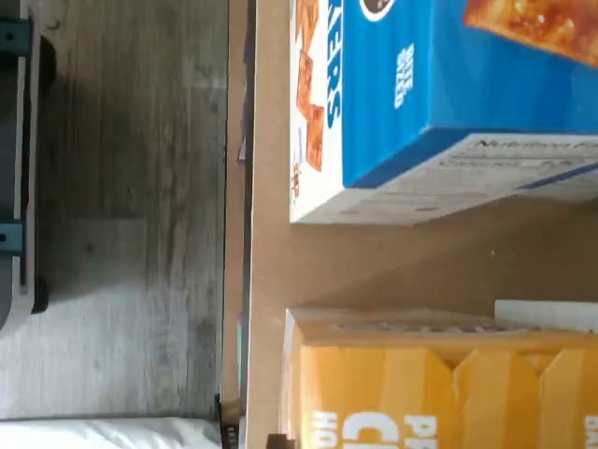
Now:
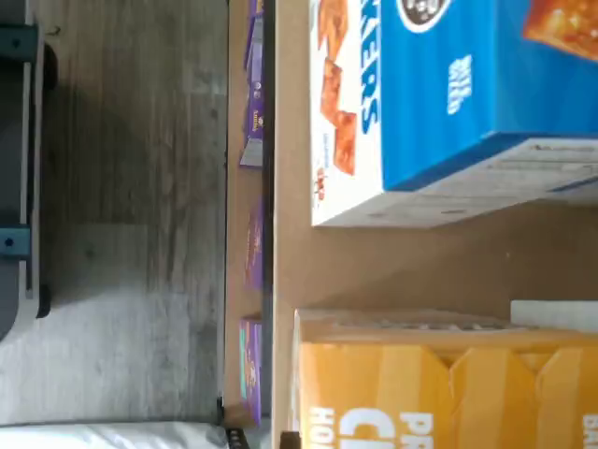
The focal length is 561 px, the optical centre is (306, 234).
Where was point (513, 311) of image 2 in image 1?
[497, 311]
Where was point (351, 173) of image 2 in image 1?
[319, 169]
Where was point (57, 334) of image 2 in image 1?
[56, 329]
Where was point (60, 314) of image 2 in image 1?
[58, 309]
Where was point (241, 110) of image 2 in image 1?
[240, 104]
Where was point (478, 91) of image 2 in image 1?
[418, 83]
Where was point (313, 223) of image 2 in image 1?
[290, 220]
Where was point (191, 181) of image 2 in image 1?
[190, 176]
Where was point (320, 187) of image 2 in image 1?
[295, 183]
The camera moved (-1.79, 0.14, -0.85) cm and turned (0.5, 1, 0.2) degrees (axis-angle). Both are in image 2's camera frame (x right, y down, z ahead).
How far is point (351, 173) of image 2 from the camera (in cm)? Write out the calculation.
Same point in image 1: (319, 169)
Lens distortion: small
With the camera's turn undone = (319, 169) rotated by (-0.5, -1, -0.2) degrees = (309, 174)
Shift in x = 309 - 351 = -42 px
Pixels from centre = 309 - 306 = 3 px
Depth = (focal length · move right - pixels from centre · move ahead) / shift = (561 · (-1.79) - 3 · (-0.85)) / (-42) = (-1004.19 - (-2.55)) / (-42) = -1001.64 / (-42) = 23.8 cm
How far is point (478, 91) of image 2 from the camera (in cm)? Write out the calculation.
Same point in image 1: (418, 83)
Lens distortion: small
With the camera's turn undone = (418, 83) rotated by (-0.5, -1, -0.2) degrees = (407, 88)
Shift in x = 407 - 478 = -71 px
Pixels from centre = 407 - 306 = 101 px
Depth = (focal length · move right - pixels from centre · move ahead) / shift = (561 · (-1.79) - 101 · (-0.85)) / (-71) = (-1004.19 - (-85.85)) / (-71) = -918.34 / (-71) = 12.9 cm
